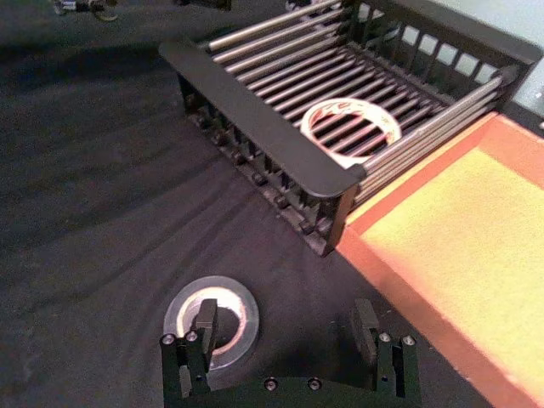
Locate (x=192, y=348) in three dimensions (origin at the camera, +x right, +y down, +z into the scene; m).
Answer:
(-0.037, 0.063, 0.150)

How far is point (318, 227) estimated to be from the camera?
0.808 ft

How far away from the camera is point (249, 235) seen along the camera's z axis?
275 mm

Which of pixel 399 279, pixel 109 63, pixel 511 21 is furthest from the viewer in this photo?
pixel 109 63

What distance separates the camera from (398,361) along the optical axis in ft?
0.485

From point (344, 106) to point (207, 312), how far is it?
256 mm

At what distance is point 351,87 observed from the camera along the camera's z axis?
377 millimetres

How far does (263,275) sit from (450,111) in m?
0.187

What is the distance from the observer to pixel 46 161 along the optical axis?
12.90 inches

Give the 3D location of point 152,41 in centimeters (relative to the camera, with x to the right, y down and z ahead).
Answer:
(-16.8, -23.3, 46.1)

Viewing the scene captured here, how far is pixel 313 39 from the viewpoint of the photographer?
0.388 meters

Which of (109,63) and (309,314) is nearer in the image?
(309,314)

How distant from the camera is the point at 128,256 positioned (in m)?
0.265

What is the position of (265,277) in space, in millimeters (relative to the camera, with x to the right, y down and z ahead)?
(-6, 52, 253)

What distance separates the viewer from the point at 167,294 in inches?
9.68

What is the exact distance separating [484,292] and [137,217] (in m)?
0.281

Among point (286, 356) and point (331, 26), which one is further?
point (331, 26)

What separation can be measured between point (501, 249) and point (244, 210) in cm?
21.0

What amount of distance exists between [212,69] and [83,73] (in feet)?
0.821

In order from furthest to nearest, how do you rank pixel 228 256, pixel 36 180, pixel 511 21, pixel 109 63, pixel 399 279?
pixel 109 63
pixel 511 21
pixel 36 180
pixel 228 256
pixel 399 279

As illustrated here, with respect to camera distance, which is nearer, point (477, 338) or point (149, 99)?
point (477, 338)

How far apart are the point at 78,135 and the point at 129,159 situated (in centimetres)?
7.3

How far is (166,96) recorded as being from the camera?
38.7cm
